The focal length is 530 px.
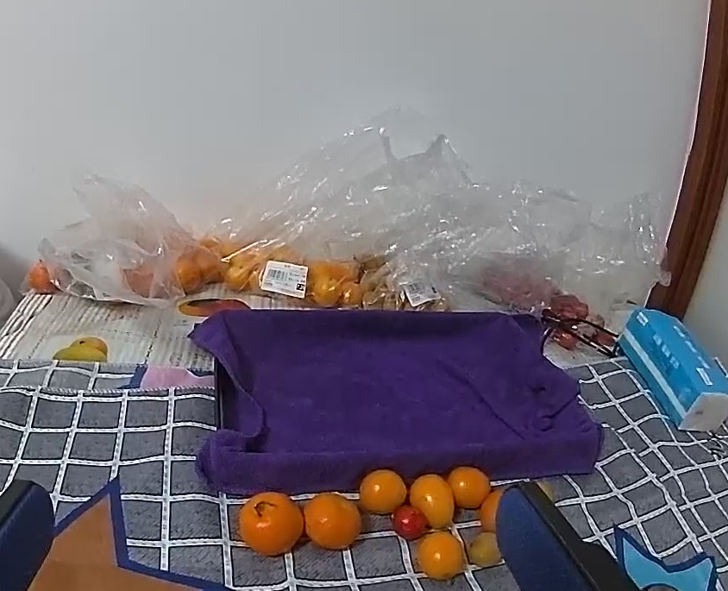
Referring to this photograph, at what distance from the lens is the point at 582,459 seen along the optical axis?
43.1 cm

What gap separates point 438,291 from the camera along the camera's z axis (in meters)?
0.63

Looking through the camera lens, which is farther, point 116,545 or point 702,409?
point 702,409

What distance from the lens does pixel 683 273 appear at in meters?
0.78

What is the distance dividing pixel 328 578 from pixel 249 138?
51.7cm

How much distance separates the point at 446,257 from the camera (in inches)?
24.19

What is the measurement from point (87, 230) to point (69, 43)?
26.0 centimetres

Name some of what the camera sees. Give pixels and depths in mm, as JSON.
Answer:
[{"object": "small red fruit", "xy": [407, 520], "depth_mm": 351}, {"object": "purple towel", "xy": [390, 391], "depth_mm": 498}, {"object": "blue tissue pack", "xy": [683, 369], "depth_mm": 507}]

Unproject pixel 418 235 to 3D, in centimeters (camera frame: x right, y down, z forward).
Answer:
(6.7, -7.3, 63.6)

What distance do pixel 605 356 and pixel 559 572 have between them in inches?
23.84

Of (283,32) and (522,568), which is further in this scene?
(283,32)

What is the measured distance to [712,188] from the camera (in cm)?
71.1

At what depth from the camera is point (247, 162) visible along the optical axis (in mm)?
651

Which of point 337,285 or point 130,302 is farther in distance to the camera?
point 337,285

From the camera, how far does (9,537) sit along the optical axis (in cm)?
7.4

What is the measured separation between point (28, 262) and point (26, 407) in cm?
35.9

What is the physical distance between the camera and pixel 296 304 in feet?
2.04

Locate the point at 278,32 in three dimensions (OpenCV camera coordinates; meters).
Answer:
(-0.093, -0.321, 0.583)
